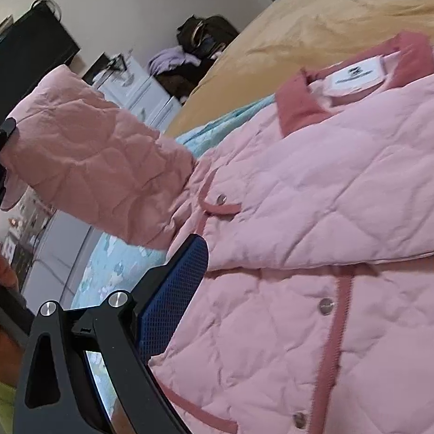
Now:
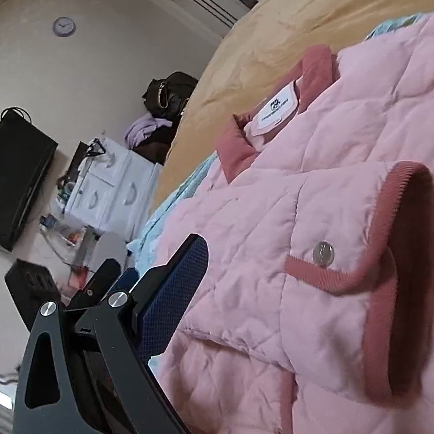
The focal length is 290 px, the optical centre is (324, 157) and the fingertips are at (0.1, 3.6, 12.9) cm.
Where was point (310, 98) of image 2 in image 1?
[407, 77]
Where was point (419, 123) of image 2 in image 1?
out of view
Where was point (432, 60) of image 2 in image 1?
out of view
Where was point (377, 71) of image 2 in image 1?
out of view
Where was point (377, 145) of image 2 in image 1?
out of view
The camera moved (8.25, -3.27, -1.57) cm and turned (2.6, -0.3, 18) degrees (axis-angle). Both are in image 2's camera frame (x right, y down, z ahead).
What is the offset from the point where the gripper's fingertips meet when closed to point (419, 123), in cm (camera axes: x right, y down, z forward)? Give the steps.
In image 1: out of view, so can't triangulate
Estimated depth: about 19.4 cm
Right of the camera: about 6.6 cm
Down from the camera: about -2.4 cm
Offset = (right, down, depth) - fingertips = (6.6, -2.4, 19.4) - (0.1, 3.6, 12.9) = (6.5, -6.0, 6.5) cm
Would closing now pinch that exact spot? no
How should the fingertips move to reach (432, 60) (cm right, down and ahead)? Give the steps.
In image 1: out of view, so can't triangulate
Estimated depth: about 21.3 cm
Right of the camera: about 8.7 cm
Down from the camera: about -7.8 cm
Offset = (right, down, depth) - fingertips = (8.7, -7.8, 21.3) - (0.1, 3.6, 12.9) = (8.6, -11.4, 8.4) cm
Would closing now pinch that exact spot? no
